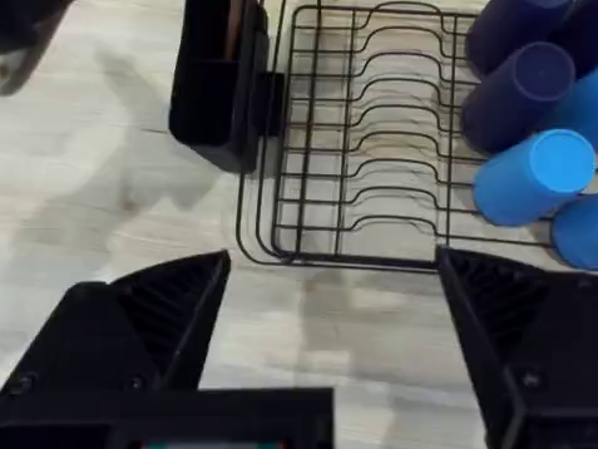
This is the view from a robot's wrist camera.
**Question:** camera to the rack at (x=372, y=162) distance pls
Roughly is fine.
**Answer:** The camera is separated from the rack at (x=372, y=162) by 48 cm.

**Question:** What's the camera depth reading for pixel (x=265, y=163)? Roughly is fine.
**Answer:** The depth of pixel (x=265, y=163) is 48 cm.

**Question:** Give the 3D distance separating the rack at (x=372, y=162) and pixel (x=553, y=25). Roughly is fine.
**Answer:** The direct distance between the rack at (x=372, y=162) and pixel (x=553, y=25) works out to 20 cm.

